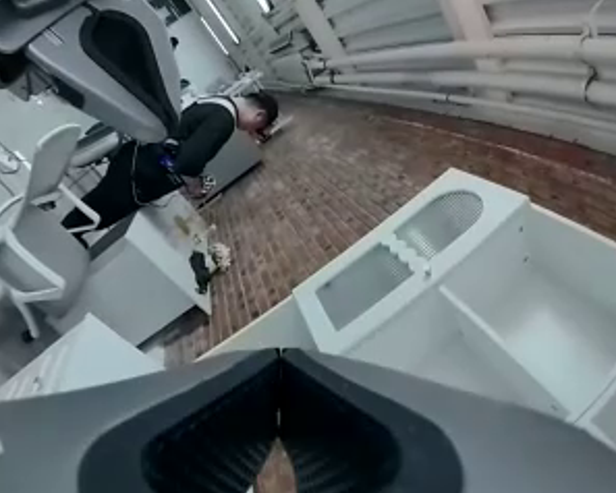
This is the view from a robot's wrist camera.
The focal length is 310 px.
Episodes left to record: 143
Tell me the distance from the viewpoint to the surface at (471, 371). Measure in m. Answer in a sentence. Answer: Its depth is about 0.76 m.
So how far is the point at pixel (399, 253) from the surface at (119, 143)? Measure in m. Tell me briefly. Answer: Best guess: 1.42 m.
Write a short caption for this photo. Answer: A gripper's view of a white cabinet on a brick-patterned floor, with a person in dark clothes bending over nearby.
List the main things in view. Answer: Gripper, white cabinet, person, office chair, white drawers, pipes, brick-patterned floor
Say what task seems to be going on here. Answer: The exact task isn't clear, but a gripper is positioned near a white cabinet while a person leans over in the background.
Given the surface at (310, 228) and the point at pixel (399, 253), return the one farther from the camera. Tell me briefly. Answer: The surface at (310, 228), I'd say.
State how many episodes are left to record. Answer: 143 episodes
